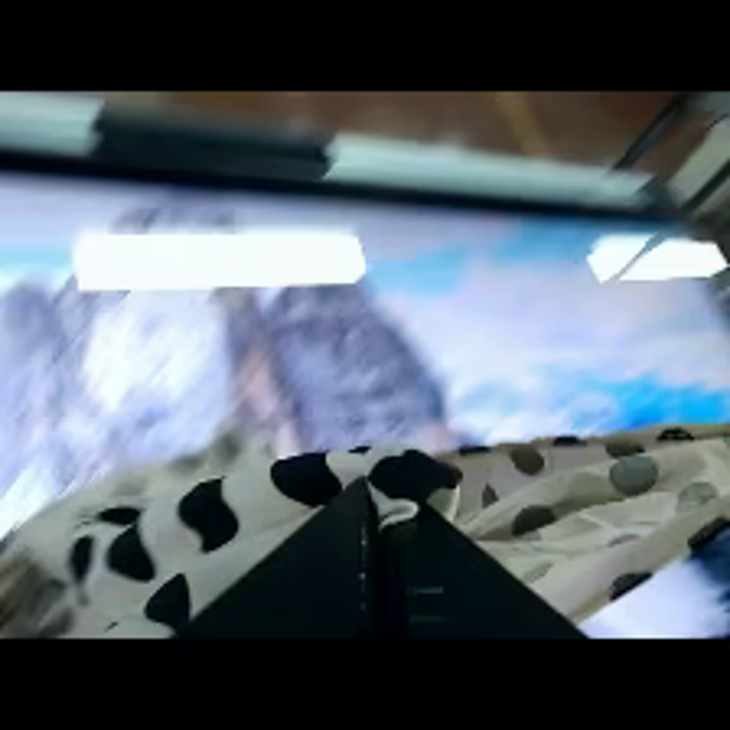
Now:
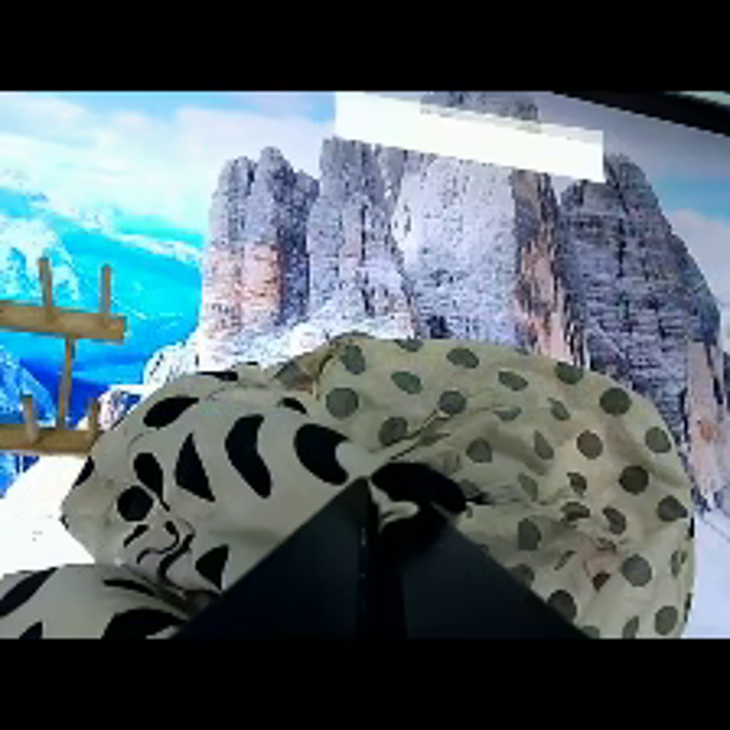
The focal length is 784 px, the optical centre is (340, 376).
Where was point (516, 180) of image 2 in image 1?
[218, 300]
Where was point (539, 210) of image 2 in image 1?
[247, 327]
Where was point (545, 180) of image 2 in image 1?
[249, 296]
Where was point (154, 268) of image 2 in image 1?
out of view
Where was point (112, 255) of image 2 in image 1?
out of view
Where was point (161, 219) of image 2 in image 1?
out of view
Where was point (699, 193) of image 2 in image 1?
[401, 281]
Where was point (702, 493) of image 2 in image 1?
hidden
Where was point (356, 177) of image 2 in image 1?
[39, 329]
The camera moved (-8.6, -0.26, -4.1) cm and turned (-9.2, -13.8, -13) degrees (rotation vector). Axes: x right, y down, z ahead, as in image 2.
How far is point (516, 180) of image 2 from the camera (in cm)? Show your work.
In image 1: (218, 300)
Lens distortion: small
Corrected for the turn = (218, 300) rotated by (9.2, 13.8, 13) degrees = (441, 166)
Disparity in x = 441 - 516 = -75 px
Pixels from centre = 441 - 340 = 101 px
Depth = (focal length * move right - pixels from centre * move ahead) / disparity = (784 * (-8.6) - 101 * (-4.1)) / (-75) = (-6742.4 - (-414.1)) / (-75) = -6328.3 / (-75) = 84.4 cm
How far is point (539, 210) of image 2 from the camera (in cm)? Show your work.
In image 1: (247, 327)
Lens distortion: small
Corrected for the turn = (247, 327) rotated by (9.2, 13.8, 13) degrees = (464, 200)
Disparity in x = 464 - 539 = -75 px
Pixels from centre = 464 - 340 = 124 px
Depth = (focal length * move right - pixels from centre * move ahead) / disparity = (784 * (-8.6) - 124 * (-4.1)) / (-75) = (-6742.4 - (-508.4)) / (-75) = -6234 / (-75) = 83.1 cm
